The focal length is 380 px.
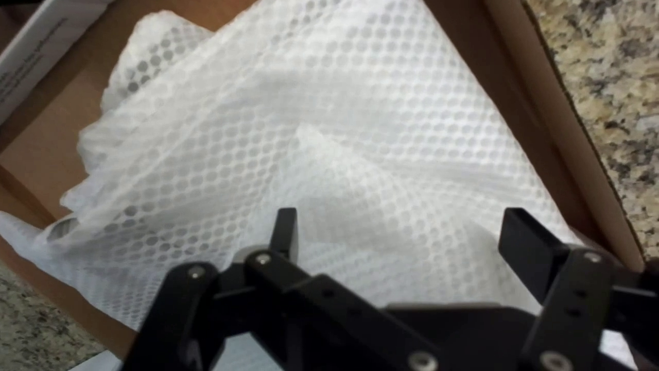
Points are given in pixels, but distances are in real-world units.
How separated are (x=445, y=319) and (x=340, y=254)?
8.6cm

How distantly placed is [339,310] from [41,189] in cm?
27.6

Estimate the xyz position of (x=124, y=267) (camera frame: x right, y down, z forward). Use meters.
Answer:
(-0.095, 0.037, 0.174)

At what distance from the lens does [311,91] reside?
0.165 m

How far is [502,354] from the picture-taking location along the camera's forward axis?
0.268 feet

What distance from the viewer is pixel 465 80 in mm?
176

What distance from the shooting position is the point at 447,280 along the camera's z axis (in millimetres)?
170

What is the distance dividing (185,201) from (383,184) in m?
0.088

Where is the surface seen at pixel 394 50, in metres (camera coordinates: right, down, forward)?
(0.028, -0.060, 0.167)

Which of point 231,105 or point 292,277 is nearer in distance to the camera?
point 292,277

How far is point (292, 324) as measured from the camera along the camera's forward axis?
0.095m

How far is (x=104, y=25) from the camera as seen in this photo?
20.8 centimetres

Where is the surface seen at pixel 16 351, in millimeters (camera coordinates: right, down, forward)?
(-306, 161, 368)

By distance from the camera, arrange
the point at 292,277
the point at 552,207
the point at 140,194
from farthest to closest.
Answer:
1. the point at 552,207
2. the point at 140,194
3. the point at 292,277

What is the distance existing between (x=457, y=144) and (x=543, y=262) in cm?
6.7

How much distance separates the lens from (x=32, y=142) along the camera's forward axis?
25.0cm

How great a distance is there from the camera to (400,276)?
0.563 ft

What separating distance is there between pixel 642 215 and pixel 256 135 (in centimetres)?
21.4

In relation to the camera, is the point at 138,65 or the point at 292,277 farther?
the point at 138,65

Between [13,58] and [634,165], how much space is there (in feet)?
1.055

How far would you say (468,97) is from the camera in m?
0.176

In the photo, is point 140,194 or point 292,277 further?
point 140,194

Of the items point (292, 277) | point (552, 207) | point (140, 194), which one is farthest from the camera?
point (552, 207)
